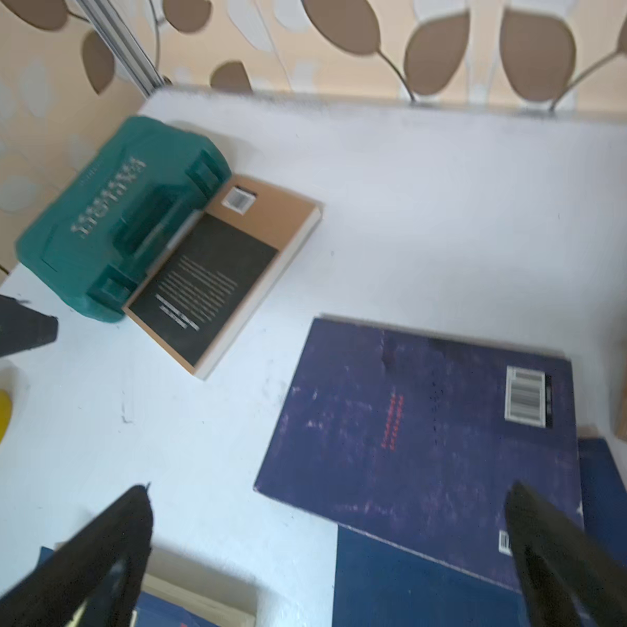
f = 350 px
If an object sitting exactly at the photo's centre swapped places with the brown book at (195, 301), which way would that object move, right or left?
Left
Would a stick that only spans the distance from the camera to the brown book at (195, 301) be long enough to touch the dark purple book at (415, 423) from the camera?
Yes
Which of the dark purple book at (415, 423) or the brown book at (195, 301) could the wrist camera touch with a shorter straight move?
The dark purple book
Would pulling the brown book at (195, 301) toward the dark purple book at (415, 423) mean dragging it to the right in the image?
Yes
